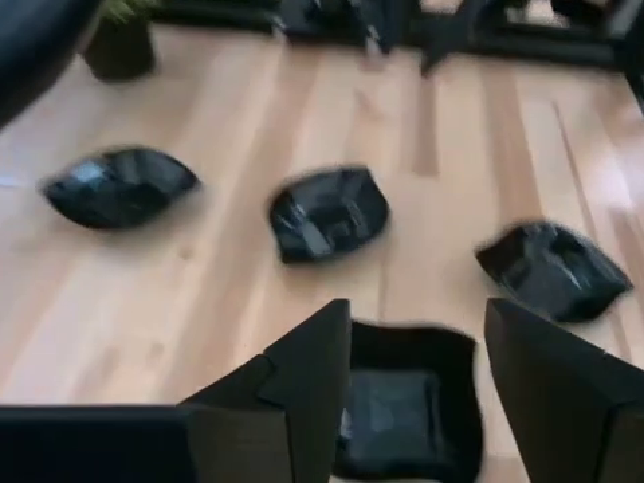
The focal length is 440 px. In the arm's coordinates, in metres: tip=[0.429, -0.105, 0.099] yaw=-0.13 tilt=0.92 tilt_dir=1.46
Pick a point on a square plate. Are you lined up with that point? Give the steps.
Square plate: at (399, 404)
Spot straight below the gripper: (404, 438)
Offset right in the image ≈ -0.003 m
Offset up in the image ≈ 0.020 m
Image right, in the arm's axes = (cos(yaw), sin(yaw)) = (cos(-0.13), sin(-0.13)) = (0.992, -0.130)
Image up, in the arm's axes = (-sin(yaw), cos(yaw)) = (0.130, 0.992)
Move = offset right · image right + offset up · image up = -0.003 · (0.992, -0.130) + 0.020 · (0.130, 0.992) = (0.000, 0.020) m
New position = tip + move = (0.429, -0.105) + (0.000, 0.020) = (0.429, -0.085) m
Distance to move = √(0.000² + 0.020²) = 0.02000 m
Lined up (within 0.02 m)? 0.02000 ≥ 0.02, so no
